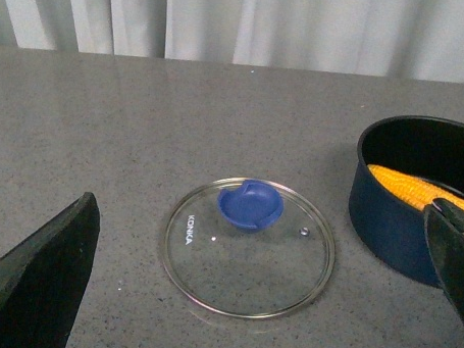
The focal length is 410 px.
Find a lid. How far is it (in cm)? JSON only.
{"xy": [249, 246], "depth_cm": 39.6}
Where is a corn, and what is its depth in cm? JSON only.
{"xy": [410, 189], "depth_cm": 38.2}
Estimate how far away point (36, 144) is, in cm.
54.2
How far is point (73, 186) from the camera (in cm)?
47.0
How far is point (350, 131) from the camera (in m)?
0.575
